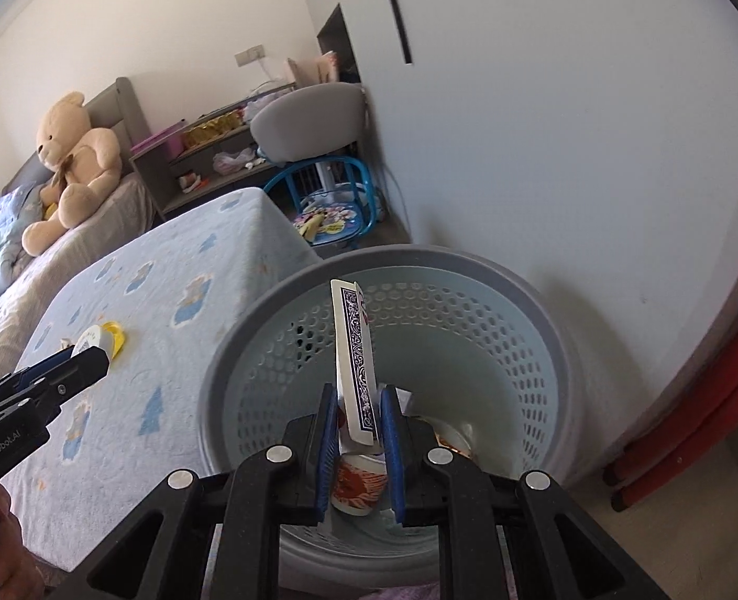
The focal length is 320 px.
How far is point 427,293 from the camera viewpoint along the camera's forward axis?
30.2 centimetres

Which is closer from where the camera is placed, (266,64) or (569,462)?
(569,462)

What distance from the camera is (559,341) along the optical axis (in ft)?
0.595

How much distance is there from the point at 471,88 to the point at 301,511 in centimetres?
41.2

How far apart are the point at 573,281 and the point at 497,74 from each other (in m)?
0.217

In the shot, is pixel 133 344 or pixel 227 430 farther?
pixel 133 344

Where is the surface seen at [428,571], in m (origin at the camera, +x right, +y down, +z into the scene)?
(0.028, 0.121, 0.104)

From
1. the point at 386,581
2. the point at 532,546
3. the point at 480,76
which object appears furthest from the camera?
the point at 480,76

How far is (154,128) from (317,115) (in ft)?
4.746

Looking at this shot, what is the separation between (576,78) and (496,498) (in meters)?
0.259

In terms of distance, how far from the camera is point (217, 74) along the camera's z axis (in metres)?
1.388

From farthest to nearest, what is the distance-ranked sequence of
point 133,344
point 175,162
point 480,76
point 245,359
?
point 175,162 → point 133,344 → point 480,76 → point 245,359

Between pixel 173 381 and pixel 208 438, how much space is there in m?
0.123

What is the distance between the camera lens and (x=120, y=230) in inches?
43.05

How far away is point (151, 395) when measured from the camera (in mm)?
251

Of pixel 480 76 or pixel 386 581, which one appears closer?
pixel 386 581

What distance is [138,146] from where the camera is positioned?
122.1 cm

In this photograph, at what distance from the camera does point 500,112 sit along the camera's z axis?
0.276m

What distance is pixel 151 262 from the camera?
47.5 cm

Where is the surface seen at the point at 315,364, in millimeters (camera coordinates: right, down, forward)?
(-55, 67, 325)

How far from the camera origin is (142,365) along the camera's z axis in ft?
0.941

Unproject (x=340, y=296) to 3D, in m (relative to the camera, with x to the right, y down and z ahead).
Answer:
(-0.013, -0.001, 0.149)

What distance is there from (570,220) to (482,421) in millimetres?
231
